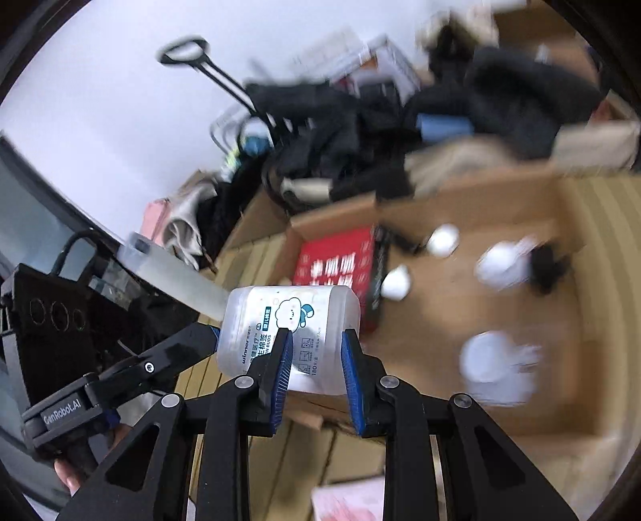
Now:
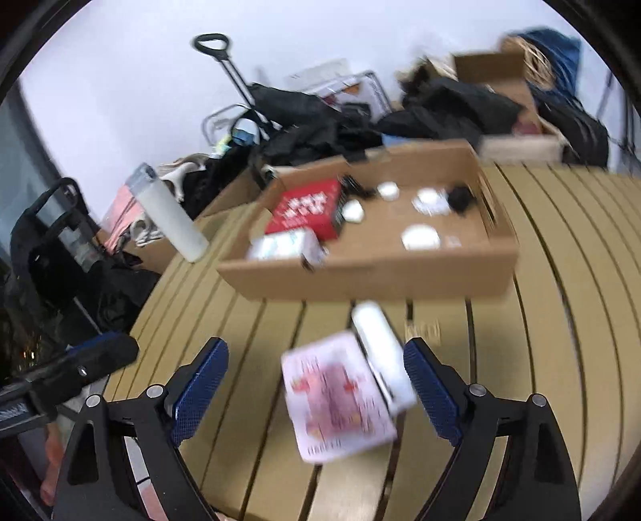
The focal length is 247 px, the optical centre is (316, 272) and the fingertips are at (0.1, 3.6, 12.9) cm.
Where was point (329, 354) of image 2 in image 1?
[359, 499]
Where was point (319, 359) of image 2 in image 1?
[348, 501]
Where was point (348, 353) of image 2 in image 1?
[377, 499]
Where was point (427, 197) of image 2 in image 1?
[496, 260]
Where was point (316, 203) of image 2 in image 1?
[345, 271]
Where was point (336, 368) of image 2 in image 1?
[364, 512]
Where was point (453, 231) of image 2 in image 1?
[531, 321]
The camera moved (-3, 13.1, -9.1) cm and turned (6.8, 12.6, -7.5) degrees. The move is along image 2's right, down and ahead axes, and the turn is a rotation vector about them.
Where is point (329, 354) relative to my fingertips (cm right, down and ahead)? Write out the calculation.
Match in image 1: (359, 499)
Lens distortion: too large to triangulate
Depth by eye ≈ 20.7 cm
Right of the camera ≈ 1.2 cm
Down from the camera ≈ 7.2 cm
From the fingertips = (right, down, depth) − fingertips = (1.2, 7.2, 20.7) − (0.1, 3.6, 12.9) = (1.1, 3.6, 7.8) cm
Between the fingers? no
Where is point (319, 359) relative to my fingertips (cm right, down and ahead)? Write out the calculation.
Match in image 1: (348, 501)
Lens distortion: too large to triangulate
Depth by eye ≈ 20.6 cm
Right of the camera ≈ 0.3 cm
Down from the camera ≈ 7.6 cm
From the fingertips = (right, down, depth) − fingertips = (0.3, 7.6, 20.6) − (0.1, 3.6, 12.9) = (0.2, 4.0, 7.7) cm
Between the fingers? no
